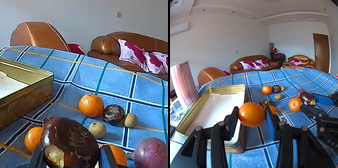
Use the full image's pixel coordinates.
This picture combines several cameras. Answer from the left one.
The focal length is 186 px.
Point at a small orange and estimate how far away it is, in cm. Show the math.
Location: (91, 105)
Endpoints: (78, 106), (104, 106)
Size in pixels = 104 - 78 = 26 px
Physical size ≈ 4.8 cm
Depth = focal length * physical size / size in pixels = 186 * 4.8 / 26 = 34.3 cm
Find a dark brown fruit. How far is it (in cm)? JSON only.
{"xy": [113, 113], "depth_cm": 32.7}
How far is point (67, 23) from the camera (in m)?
2.534
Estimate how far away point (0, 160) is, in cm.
21.2
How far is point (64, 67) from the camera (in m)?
0.468
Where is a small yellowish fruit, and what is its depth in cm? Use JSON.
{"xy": [130, 119], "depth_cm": 32.1}
